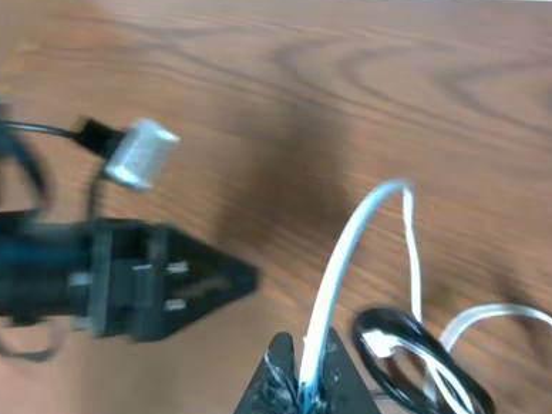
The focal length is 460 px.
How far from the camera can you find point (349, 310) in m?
0.376

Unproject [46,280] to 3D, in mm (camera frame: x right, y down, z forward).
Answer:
(-127, 41, 259)

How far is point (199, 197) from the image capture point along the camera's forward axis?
0.499 metres

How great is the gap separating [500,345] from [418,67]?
0.267 m

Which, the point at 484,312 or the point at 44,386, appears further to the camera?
the point at 44,386

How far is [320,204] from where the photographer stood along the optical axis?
430 millimetres

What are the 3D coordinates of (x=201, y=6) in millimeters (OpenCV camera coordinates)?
(-103, -278, 644)

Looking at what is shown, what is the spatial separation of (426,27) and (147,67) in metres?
0.372

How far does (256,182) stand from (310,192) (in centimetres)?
6.3

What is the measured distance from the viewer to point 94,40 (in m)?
0.727

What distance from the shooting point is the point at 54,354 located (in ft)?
1.630

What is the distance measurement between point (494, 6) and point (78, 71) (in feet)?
1.889

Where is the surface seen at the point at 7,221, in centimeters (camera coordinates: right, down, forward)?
(-15.2, 0.8, 26.7)

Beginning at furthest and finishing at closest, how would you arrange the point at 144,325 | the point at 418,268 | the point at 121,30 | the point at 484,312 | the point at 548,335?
the point at 121,30 → the point at 418,268 → the point at 484,312 → the point at 548,335 → the point at 144,325

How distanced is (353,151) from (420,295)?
0.152m

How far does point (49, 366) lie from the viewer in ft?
1.618

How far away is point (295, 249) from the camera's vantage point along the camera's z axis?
1.383 feet

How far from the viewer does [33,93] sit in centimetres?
74.1

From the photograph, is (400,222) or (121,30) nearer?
(400,222)

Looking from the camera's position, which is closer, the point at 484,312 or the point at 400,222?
the point at 484,312

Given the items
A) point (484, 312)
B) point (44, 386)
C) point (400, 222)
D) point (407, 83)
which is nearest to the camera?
point (484, 312)

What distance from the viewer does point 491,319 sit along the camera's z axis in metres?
0.328

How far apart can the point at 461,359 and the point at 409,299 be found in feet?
0.188
